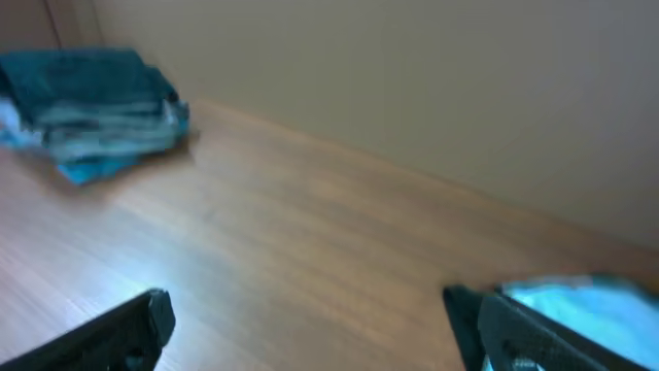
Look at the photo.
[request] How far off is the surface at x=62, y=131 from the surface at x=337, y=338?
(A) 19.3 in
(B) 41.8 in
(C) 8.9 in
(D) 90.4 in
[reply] A
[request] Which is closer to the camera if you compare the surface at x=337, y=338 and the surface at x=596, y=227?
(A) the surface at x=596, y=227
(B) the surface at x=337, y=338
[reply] B
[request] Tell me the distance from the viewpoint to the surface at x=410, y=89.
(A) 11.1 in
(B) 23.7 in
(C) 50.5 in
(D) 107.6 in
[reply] B
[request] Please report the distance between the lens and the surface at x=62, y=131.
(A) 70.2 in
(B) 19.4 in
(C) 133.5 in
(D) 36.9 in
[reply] B
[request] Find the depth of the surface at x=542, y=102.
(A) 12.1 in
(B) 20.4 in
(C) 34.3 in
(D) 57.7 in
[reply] B
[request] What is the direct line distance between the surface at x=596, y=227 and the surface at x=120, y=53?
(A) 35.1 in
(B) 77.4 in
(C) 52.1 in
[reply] A
